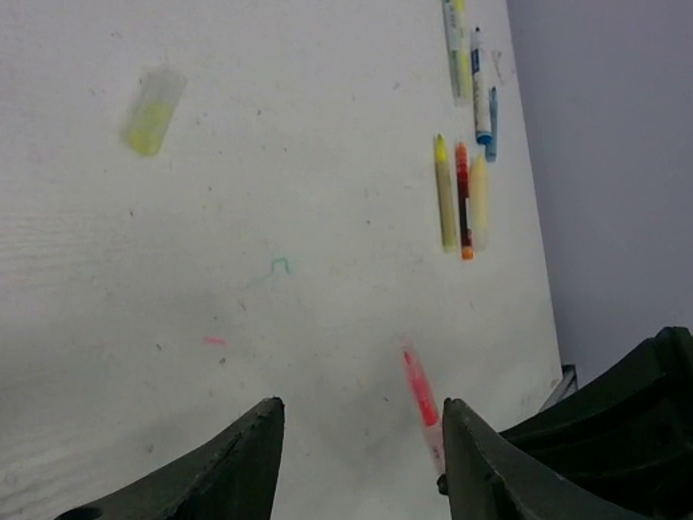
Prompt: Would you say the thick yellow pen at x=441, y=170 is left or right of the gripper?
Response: right

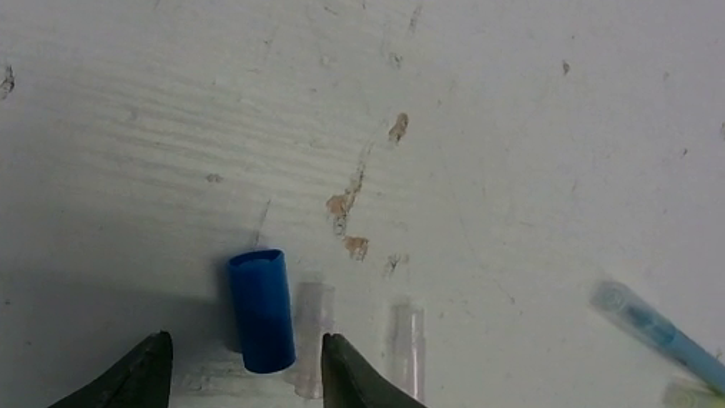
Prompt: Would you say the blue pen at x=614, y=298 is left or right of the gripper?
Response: right

